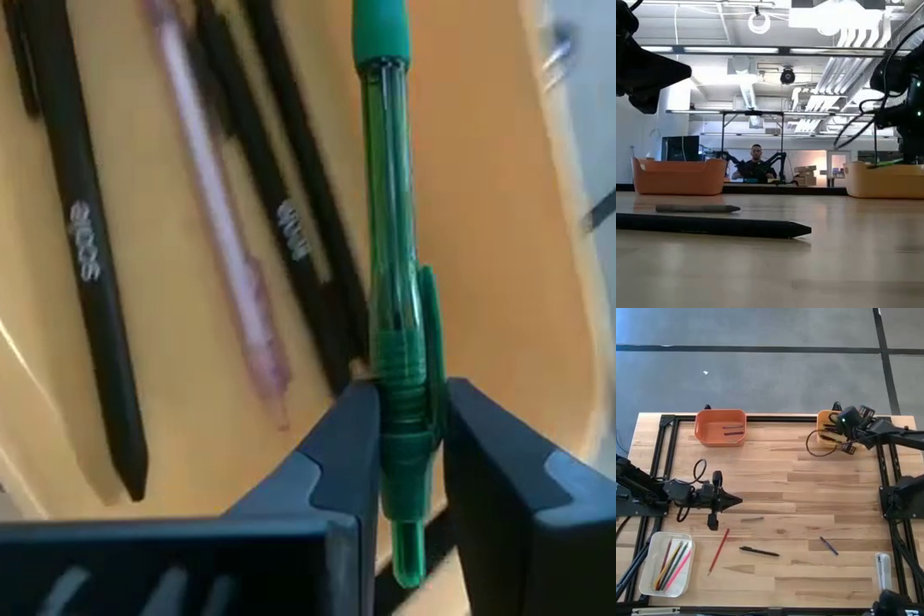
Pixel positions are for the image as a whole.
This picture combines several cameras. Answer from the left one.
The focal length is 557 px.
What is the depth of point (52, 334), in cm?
14.7
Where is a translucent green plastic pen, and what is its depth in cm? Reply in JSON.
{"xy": [394, 325], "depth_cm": 10.1}
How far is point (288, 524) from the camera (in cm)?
3.6
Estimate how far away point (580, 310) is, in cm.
18.5
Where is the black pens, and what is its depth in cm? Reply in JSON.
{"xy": [86, 257], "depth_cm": 14.9}
